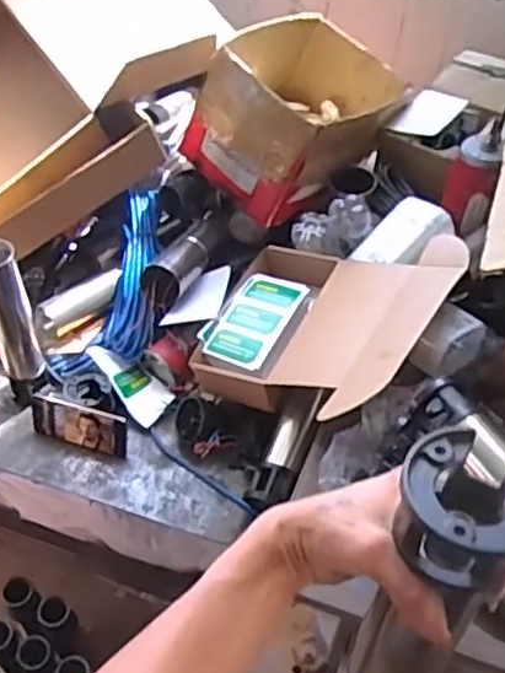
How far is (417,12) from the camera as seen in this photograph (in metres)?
1.58

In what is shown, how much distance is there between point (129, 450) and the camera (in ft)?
3.57

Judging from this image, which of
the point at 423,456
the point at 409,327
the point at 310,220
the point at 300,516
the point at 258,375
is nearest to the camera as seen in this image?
the point at 423,456

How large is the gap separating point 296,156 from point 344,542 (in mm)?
845

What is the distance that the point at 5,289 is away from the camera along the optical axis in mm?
1012

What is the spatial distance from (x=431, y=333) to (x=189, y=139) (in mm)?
564

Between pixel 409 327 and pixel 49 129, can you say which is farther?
pixel 49 129

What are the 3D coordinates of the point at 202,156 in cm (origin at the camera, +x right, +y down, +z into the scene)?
(-9.4, -31.3, 127.9)

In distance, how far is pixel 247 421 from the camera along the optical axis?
1065 millimetres

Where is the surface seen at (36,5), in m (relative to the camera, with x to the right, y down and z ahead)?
(-0.384, -0.579, 1.260)

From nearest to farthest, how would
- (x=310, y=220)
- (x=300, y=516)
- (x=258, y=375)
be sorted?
(x=300, y=516)
(x=258, y=375)
(x=310, y=220)

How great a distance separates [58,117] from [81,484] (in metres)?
0.98

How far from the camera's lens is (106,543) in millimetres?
1399

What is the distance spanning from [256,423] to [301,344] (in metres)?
0.13

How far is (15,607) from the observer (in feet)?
3.81

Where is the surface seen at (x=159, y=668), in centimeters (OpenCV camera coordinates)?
(-5.3, 19.0, 38.9)

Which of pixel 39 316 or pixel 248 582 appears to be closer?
pixel 248 582

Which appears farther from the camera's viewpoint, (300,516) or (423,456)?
(300,516)

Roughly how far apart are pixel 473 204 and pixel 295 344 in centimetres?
38.6

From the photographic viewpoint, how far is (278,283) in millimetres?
1144

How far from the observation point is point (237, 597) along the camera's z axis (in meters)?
0.42

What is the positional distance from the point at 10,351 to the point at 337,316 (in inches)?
20.11

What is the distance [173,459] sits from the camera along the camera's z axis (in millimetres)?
1087
